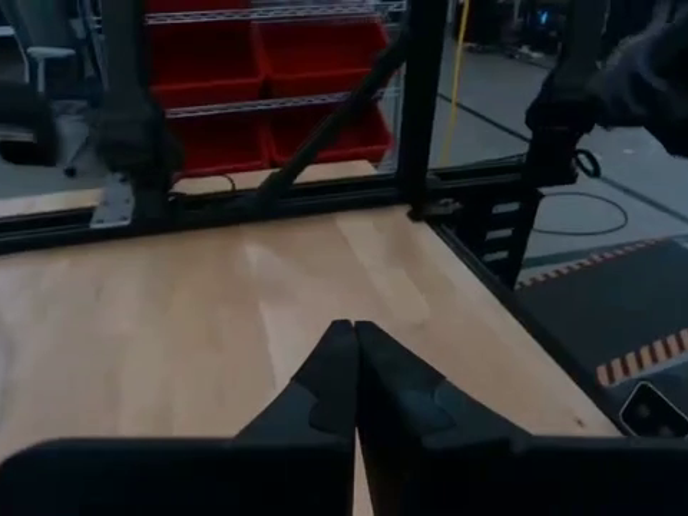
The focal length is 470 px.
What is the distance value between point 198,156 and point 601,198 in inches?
81.24

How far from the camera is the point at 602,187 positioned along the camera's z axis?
8.768 feet

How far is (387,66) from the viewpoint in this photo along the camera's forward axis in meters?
0.59

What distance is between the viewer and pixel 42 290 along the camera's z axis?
496mm

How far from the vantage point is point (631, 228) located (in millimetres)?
2271

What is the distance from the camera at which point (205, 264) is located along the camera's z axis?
54.6 cm

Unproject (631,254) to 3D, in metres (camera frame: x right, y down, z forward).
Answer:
(1.239, -0.014, 2.088)

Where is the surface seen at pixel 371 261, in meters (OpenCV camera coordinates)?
(0.032, 0.005, 0.561)

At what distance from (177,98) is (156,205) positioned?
4.220 ft

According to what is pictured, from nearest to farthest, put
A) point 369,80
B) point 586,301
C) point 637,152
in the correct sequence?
point 369,80, point 586,301, point 637,152

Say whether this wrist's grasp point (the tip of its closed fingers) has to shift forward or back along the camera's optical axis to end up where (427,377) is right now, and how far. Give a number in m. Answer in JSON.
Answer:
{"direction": "back", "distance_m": 0.034}

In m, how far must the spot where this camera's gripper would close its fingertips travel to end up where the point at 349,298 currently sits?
0.39

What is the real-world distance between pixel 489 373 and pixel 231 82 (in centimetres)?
160.9

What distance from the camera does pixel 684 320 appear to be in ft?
5.66

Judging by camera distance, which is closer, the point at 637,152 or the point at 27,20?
the point at 27,20

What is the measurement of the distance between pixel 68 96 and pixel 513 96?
11.109 ft

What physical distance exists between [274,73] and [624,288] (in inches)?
63.01

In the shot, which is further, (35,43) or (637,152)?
(637,152)

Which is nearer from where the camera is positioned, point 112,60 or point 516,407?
point 516,407

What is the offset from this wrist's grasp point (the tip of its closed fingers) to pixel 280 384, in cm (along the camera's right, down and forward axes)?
(-5.7, 8.9, 28.4)

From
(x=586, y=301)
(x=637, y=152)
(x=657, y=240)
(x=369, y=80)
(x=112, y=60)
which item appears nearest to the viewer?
(x=112, y=60)

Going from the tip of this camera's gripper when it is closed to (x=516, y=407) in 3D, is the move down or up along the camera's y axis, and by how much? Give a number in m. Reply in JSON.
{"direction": "down", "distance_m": 0.101}

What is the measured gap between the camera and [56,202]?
661 mm

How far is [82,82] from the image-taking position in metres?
2.48

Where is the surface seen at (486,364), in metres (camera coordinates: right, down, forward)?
(0.126, 0.096, 0.423)

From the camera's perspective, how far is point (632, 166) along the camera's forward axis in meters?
2.92

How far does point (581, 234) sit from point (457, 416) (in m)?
2.40
